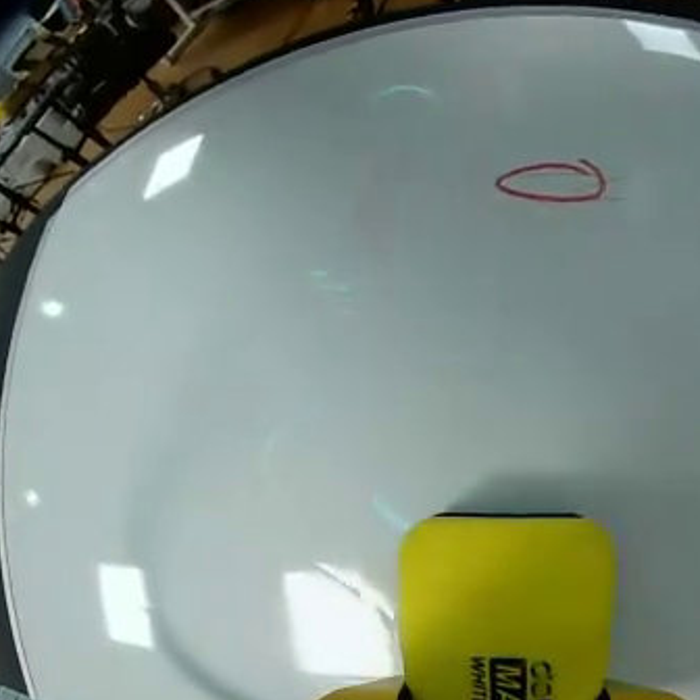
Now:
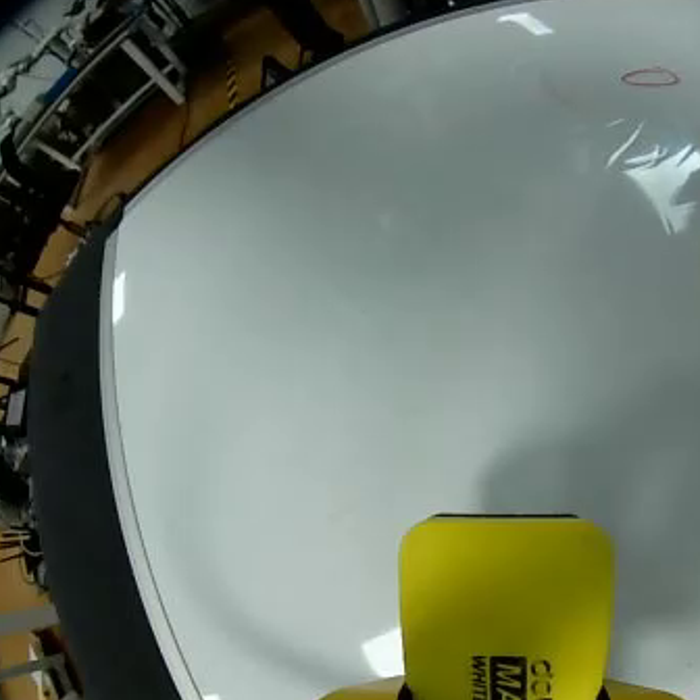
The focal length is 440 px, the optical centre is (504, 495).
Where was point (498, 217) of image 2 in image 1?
[207, 421]
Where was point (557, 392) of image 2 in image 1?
[199, 644]
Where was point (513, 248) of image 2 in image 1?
[203, 473]
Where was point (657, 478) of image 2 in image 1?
out of view
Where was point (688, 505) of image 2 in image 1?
out of view
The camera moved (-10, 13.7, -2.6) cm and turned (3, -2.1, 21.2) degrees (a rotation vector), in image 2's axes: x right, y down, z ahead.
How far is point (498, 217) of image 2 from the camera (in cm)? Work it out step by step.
Same point in image 1: (207, 421)
Lens distortion: too large to triangulate
Estimated depth ≈ 16.0 cm
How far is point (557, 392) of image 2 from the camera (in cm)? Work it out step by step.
Same point in image 1: (199, 644)
Lens distortion: too large to triangulate
Estimated depth ≈ 15.5 cm
